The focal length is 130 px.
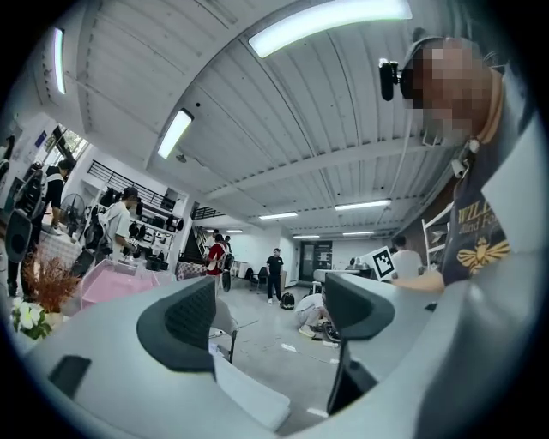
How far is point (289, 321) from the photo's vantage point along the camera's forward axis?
2.236 metres

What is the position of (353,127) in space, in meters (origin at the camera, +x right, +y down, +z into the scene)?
(1.065, -1.171, 1.350)

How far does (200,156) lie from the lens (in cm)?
220.2

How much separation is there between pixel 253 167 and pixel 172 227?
7.618 feet

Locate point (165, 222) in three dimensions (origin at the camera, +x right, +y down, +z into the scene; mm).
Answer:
(-2479, 153, 2477)

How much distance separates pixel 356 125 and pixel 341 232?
14.543ft

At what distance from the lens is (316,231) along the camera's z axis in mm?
5331

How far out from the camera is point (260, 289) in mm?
4715

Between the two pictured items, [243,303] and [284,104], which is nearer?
[284,104]

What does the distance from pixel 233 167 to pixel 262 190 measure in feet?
3.178

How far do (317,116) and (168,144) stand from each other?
2.103 meters

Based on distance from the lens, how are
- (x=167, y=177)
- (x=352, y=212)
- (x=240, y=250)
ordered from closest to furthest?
(x=167, y=177), (x=352, y=212), (x=240, y=250)

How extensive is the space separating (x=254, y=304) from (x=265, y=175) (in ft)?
10.640

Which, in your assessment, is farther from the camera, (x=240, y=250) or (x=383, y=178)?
(x=240, y=250)

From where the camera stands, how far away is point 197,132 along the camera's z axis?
167.4 centimetres

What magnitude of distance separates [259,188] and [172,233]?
7.687ft

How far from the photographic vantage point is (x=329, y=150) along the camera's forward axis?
5.906 feet

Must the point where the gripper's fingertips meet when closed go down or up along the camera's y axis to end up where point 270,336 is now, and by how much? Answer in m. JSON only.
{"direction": "down", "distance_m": 1.874}

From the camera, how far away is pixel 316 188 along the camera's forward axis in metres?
2.805

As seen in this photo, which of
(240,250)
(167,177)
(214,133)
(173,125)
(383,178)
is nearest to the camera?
(173,125)

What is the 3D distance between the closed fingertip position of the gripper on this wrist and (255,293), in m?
4.879

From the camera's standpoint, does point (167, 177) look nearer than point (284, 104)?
No

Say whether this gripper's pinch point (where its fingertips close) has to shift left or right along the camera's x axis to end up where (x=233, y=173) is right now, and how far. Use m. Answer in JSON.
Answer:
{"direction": "left", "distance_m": 0.857}

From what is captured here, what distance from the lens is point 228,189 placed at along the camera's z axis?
3.105m

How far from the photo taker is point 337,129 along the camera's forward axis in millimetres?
1451

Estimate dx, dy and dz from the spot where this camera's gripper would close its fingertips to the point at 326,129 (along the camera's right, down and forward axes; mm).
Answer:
(708, -1222, 1370)

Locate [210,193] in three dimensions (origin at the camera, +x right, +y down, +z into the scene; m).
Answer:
(-1.820, -0.659, 3.541)
